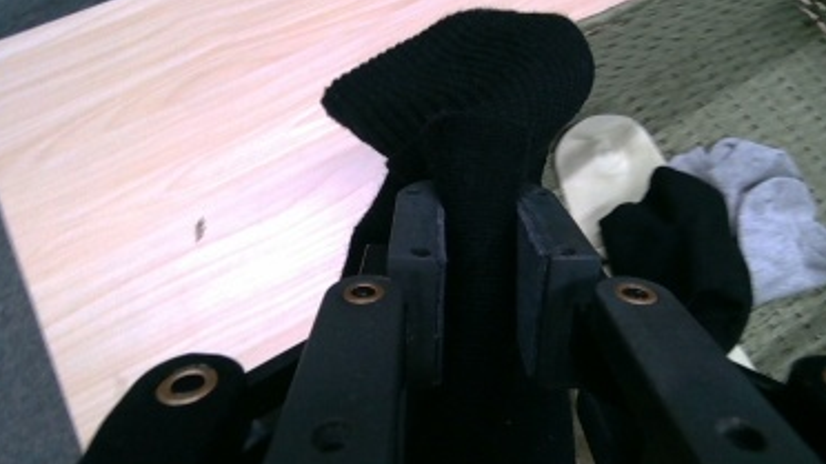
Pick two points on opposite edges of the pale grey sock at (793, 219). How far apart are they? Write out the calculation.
Physical span ≈ 7.7 cm
Edge pixels: (782, 178), (812, 287)
Span in pixels = √((812 − 782)² + (287 − 178)²) = 113 px
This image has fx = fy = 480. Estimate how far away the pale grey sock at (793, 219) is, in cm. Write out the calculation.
Depth = focal length × physical span / span in pixels = 480 × 7.7 / 113 = 32.7 cm
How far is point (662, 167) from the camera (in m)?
0.31
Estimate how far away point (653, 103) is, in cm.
37.7
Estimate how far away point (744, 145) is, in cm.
32.1
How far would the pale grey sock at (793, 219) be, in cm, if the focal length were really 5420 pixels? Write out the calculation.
Depth = focal length × physical span / span in pixels = 5420 × 7.7 / 113 = 369.3 cm
